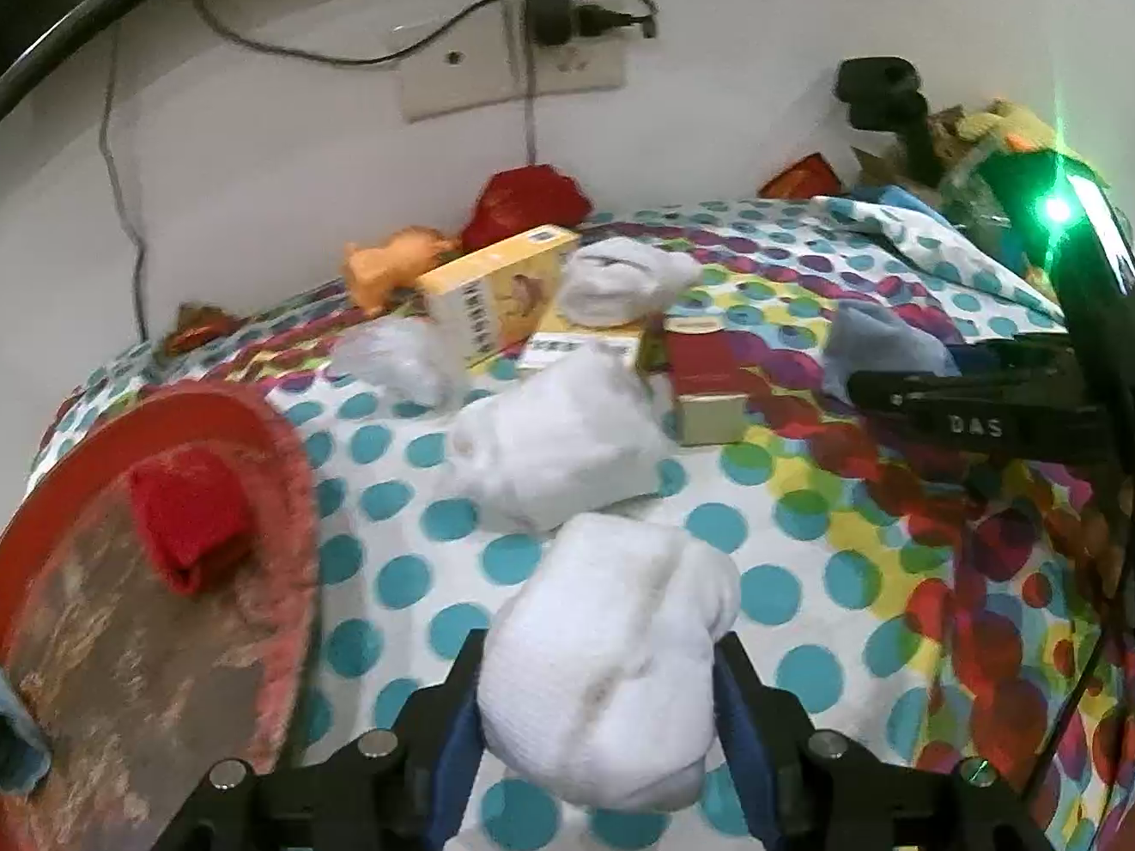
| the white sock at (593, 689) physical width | 4.4 centimetres |
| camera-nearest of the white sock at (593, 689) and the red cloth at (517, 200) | the white sock |
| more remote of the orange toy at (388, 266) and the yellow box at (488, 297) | the orange toy |
